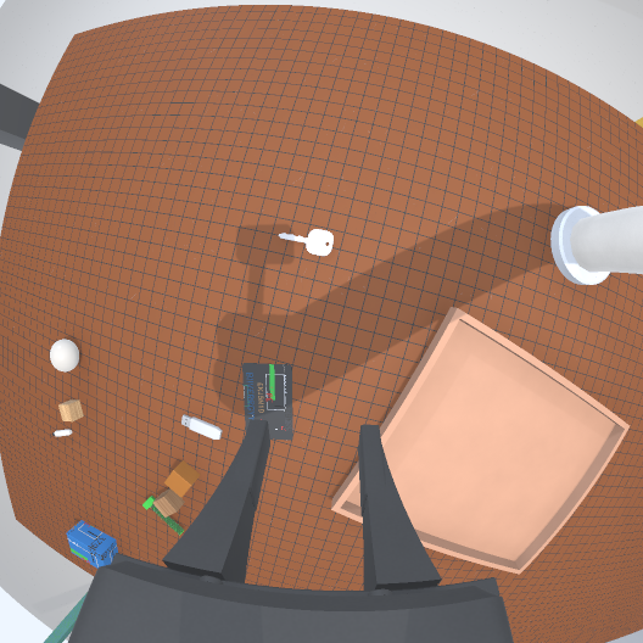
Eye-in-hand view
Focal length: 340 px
Let me know whether the plug at (x=202, y=428) is farther from the camera than 0.5 m. (Y/N)

N

Tell me if the spot at (x=269, y=67) is nearer to the camera than 0.2 m. (Y/N)

N

How far is the cube at (x=168, y=503) from me, looking through this camera? Give it in metres. No need to be exact. Leave out the unit.

0.35

Does the tray at (x=490, y=448) lie farther from the camera than the spot at (x=22, y=454)? (Y/N)

N

Tell me how far into the scene the spot at (x=139, y=275) sits, measured from the camera. Give it in metres. No need to be exact. Leave out the unit.

0.36

the depth at the block at (x=182, y=479)? Give it in metres. No need to be exact. Leave out the unit.

0.34

depth of the card at (x=269, y=397)
Give it in metres. No need to be exact. Leave out the unit.

0.35

The key at (x=314, y=241) — depth? Give it in metres. No need to be exact. Leave out the unit.

0.33

